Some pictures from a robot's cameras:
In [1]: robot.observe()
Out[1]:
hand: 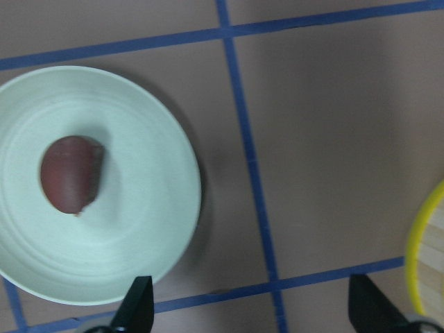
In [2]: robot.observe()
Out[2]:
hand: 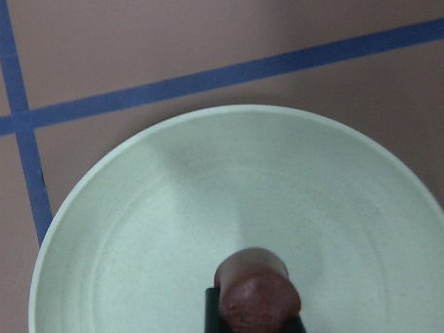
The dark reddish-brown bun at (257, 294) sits five inches from the camera.
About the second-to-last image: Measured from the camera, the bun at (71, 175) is ten inches away.
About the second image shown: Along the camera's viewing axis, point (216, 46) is nine inches out.
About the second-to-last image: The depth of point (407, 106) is twelve inches.
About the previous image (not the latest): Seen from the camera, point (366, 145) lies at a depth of twelve inches.
